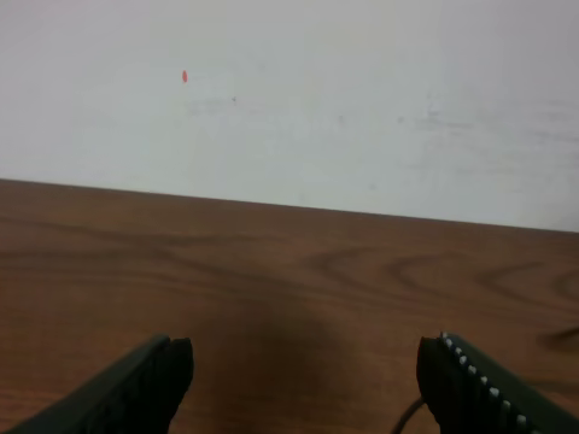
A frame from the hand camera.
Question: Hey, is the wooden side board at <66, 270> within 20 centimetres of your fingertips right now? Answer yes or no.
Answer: No

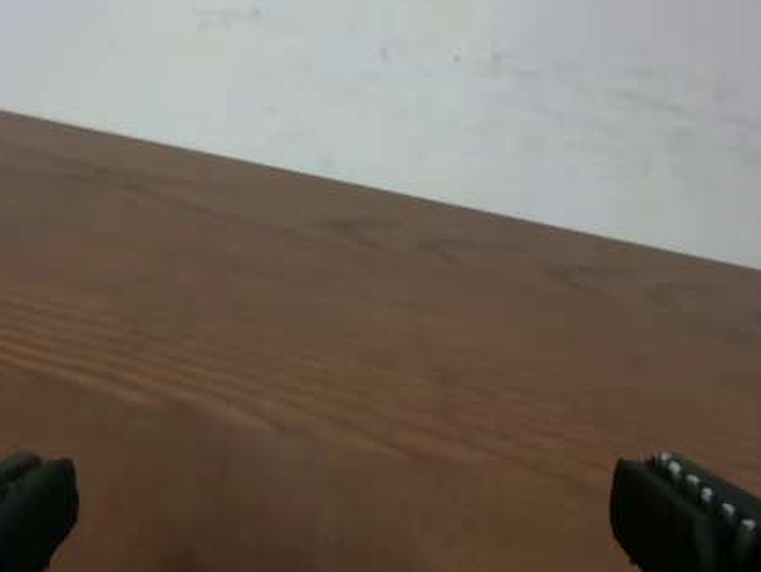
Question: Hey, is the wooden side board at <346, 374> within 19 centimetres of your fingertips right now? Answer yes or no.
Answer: No

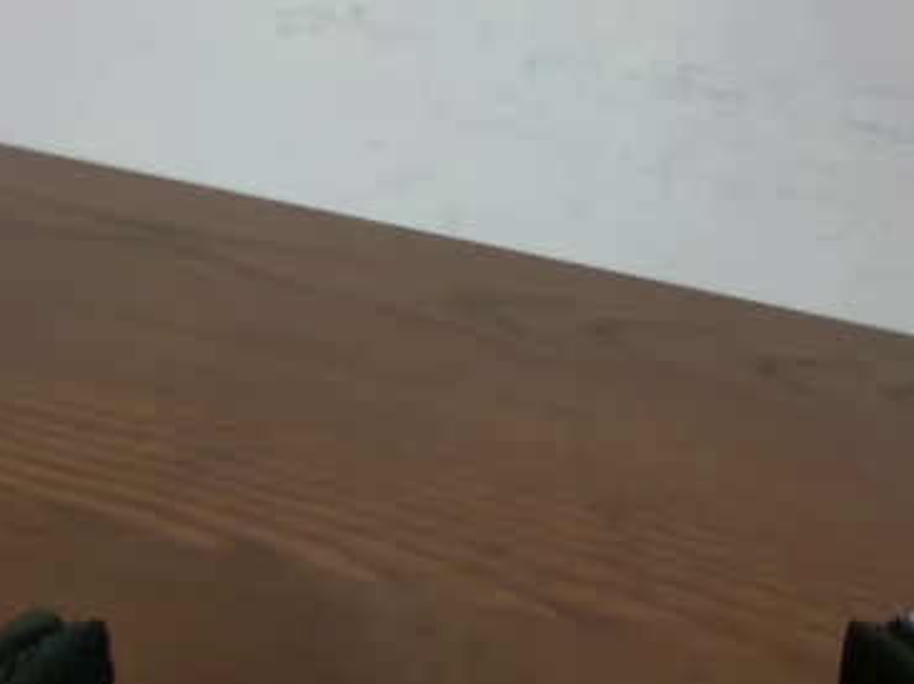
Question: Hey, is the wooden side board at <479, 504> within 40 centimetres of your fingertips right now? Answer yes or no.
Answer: Yes

